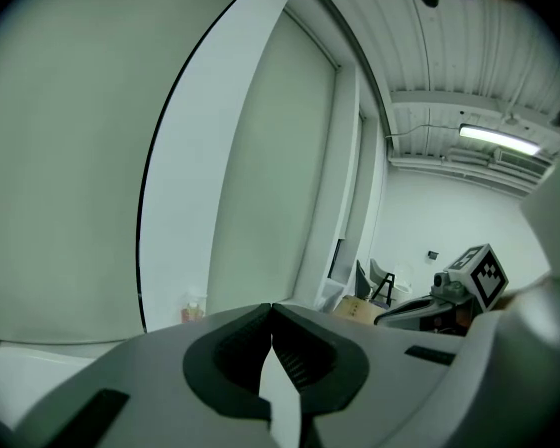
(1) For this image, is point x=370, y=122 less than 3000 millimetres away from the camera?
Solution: yes
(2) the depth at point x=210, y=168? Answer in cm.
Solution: That's 38.5 centimetres.
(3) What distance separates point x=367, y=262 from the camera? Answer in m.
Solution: It's 2.394 metres away.
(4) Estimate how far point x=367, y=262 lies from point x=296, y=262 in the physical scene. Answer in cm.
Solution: Somewhere around 193.8 centimetres.
